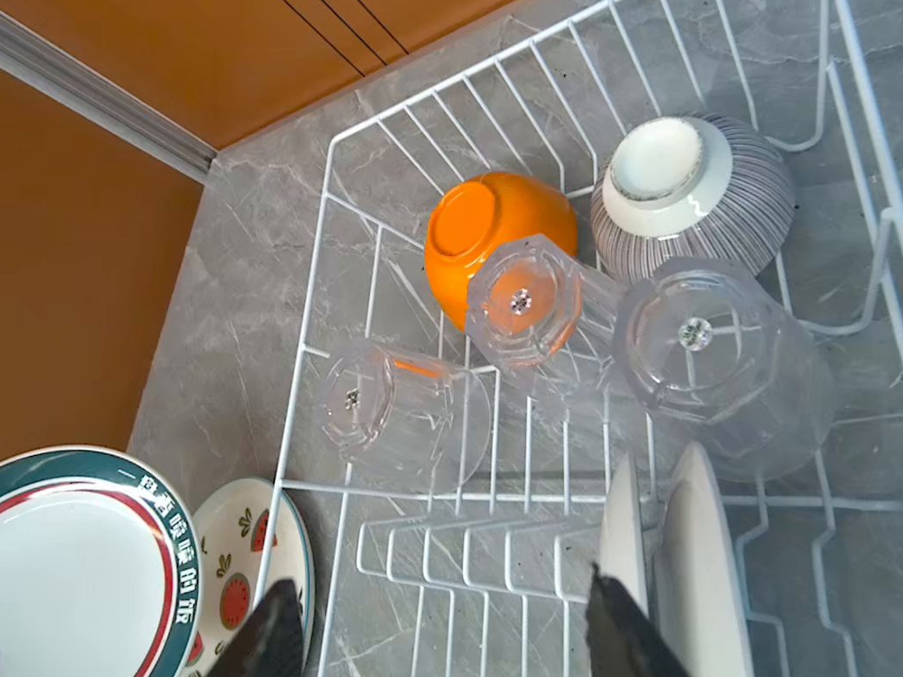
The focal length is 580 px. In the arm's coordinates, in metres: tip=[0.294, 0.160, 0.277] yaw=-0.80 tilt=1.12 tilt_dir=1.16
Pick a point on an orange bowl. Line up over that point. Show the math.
Orange bowl: at (500, 205)
Going straight down, the gripper lands at: (773, 619)
Offset right in the picture ≈ -0.089 m
Offset up in the picture ≈ 0.219 m
Picture right, in the arm's axes = (cos(yaw), sin(yaw)) = (cos(-0.80), sin(-0.80)) = (0.697, -0.717)
Picture up, in the arm's axes = (-sin(yaw), cos(yaw)) = (0.717, 0.697)
Move = offset right * picture right + offset up * picture up = -0.089 * (0.697, -0.717) + 0.219 * (0.717, 0.697) = (0.095, 0.216) m
New position = tip + move = (0.294, 0.160) + (0.095, 0.216) = (0.389, 0.376) m
Distance to move = sqrt(0.095^2 + 0.216^2) = 0.236 m
Lined up already (within 0.02 m)? 0.236 >= 0.02, so no
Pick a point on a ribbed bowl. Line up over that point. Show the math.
Ribbed bowl: at (743, 231)
Going straight down, the gripper lands at: (773, 619)
Offset right in the picture ≈ 0.039 m, ignoring height (the point only appears left of the landing spot because of the viewpoint)
Offset up in the picture ≈ 0.162 m
Picture right, in the arm's axes = (cos(yaw), sin(yaw)) = (cos(-0.80), sin(-0.80)) = (0.697, -0.717)
Picture up, in the arm's axes = (-sin(yaw), cos(yaw)) = (0.717, 0.697)
Move = offset right * picture right + offset up * picture up = 0.039 * (0.697, -0.717) + 0.162 * (0.717, 0.697) = (0.143, 0.085) m
New position = tip + move = (0.294, 0.160) + (0.143, 0.085) = (0.437, 0.245) m
Distance to move = sqrt(0.143^2 + 0.085^2) = 0.166 m
Lined up already (within 0.02 m)? 0.166 >= 0.02, so no
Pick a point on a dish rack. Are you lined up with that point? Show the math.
Dish rack: at (448, 674)
Going straight down, the gripper lands at: (773, 619)
Offset right in the picture ≈ -0.192 m
Offset up in the picture ≈ -0.027 m
Picture right, in the arm's axes = (cos(yaw), sin(yaw)) = (cos(-0.80), sin(-0.80)) = (0.697, -0.717)
Picture up, in the arm's axes = (-sin(yaw), cos(yaw)) = (0.717, 0.697)
Move = offset right * picture right + offset up * picture up = -0.192 * (0.697, -0.717) + (-0.027) * (0.717, 0.697) = (-0.153, 0.119) m
New position = tip + move = (0.294, 0.160) + (-0.153, 0.119) = (0.141, 0.279) m
Distance to move = sqrt((-0.153)^2 + 0.119^2) = 0.194 m
Lined up (within 0.02 m)? 0.194 >= 0.02, so no
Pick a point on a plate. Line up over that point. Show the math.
Plate: at (49, 563)
Going straight down, the gripper lands at: (773, 619)
Offset right in the picture ≈ -0.426 m
Offset up in the picture ≈ 0.036 m
Picture right, in the arm's axes = (cos(yaw), sin(yaw)) = (cos(-0.80), sin(-0.80)) = (0.697, -0.717)
Picture up, in the arm's axes = (-sin(yaw), cos(yaw)) = (0.717, 0.697)
Move = offset right * picture right + offset up * picture up = -0.426 * (0.697, -0.717) + 0.036 * (0.717, 0.697) = (-0.271, 0.331) m
New position = tip + move = (0.294, 0.160) + (-0.271, 0.331) = (0.023, 0.491) m
Distance to move = sqrt((-0.271)^2 + 0.331^2) = 0.428 m
Lined up already (within 0.02 m)? 0.428 >= 0.02, so no
